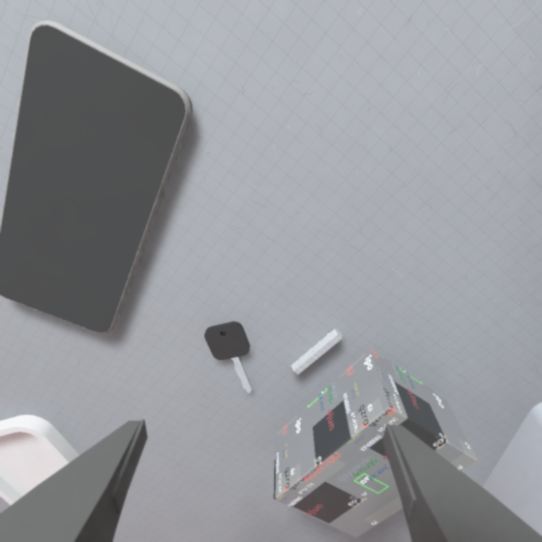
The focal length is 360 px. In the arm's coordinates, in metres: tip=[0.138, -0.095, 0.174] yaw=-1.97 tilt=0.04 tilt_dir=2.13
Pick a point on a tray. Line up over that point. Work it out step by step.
Tray: pixel (29, 455)
Where the gripper would land: (272, 289)
Gap right in the picture ≈ -0.195 m
Gap up in the picture ≈ -0.160 m
Picture right, in the arm's axes = (cos(yaw), sin(yaw)) = (cos(-1.97), sin(-1.97)) = (-0.389, -0.921)
Picture up, in the arm's axes = (-sin(yaw), cos(yaw)) = (0.921, -0.389)
Move = gap right × picture right + gap up × picture up = -0.195 × (-0.389, -0.921) + (-0.160) × (0.921, -0.389) = (-0.072, 0.242) m
Target = tip + move = (0.138, -0.095) + (-0.072, 0.242) = (0.066, 0.147) m
Length of the move = √((-0.072)² + 0.242²) = 0.252 m
Already lined up (within 0.02 m)? 0.252 ≥ 0.02, so no
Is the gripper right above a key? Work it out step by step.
Key: pixel (229, 346)
Where the gripper would land: (272, 289)
Gap right in the picture ≈ -0.027 m
Gap up in the picture ≈ -0.042 m
Picture right, in the arm's axes = (cos(yaw), sin(yaw)) = (cos(-1.97), sin(-1.97)) = (-0.389, -0.921)
Picture up, in the arm's axes = (-sin(yaw), cos(yaw)) = (0.921, -0.389)
Move = gap right × picture right + gap up × picture up = -0.027 × (-0.389, -0.921) + (-0.042) × (0.921, -0.389) = (-0.028, 0.041) m
Target = tip + move = (0.138, -0.095) + (-0.028, 0.041) = (0.110, -0.054) m
Length of the move = √((-0.028)² + 0.041²) = 0.050 m
Lined up (within 0.02 m)? 0.050 ≥ 0.02, so no
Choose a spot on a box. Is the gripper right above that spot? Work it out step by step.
Box: pixel (348, 447)
Where the gripper would land: (272, 289)
Gap right in the picture ≈ 0.048 m
Gap up in the picture ≈ -0.076 m
Picture right, in the arm's axes = (cos(yaw), sin(yaw)) = (cos(-1.97), sin(-1.97)) = (-0.389, -0.921)
Picture up, in the arm's axes = (-sin(yaw), cos(yaw)) = (0.921, -0.389)
Move = gap right × picture right + gap up × picture up = 0.048 × (-0.389, -0.921) + (-0.076) × (0.921, -0.389) = (-0.089, -0.015) m
Target = tip + move = (0.138, -0.095) + (-0.089, -0.015) = (0.049, -0.110) m
Length of the move = √((-0.089)² + (-0.015)²) = 0.090 m
Lined up (within 0.02 m)? 0.090 ≥ 0.02, so no
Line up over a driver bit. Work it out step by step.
Driver bit: pixel (316, 351)
Where the gripper would land: (272, 289)
Gap right in the picture ≈ 0.030 m
Gap up in the picture ≈ -0.040 m
Picture right, in the arm's axes = (cos(yaw), sin(yaw)) = (cos(-1.97), sin(-1.97)) = (-0.389, -0.921)
Picture up, in the arm's axes = (-sin(yaw), cos(yaw)) = (0.921, -0.389)
Move = gap right × picture right + gap up × picture up = 0.030 × (-0.389, -0.921) + (-0.040) × (0.921, -0.389) = (-0.049, -0.012) m
Target = tip + move = (0.138, -0.095) + (-0.049, -0.012) = (0.089, -0.107) m
Length of the move = √((-0.049)² + (-0.012)²) = 0.050 m
Already lined up (within 0.02 m)? 0.050 ≥ 0.02, so no
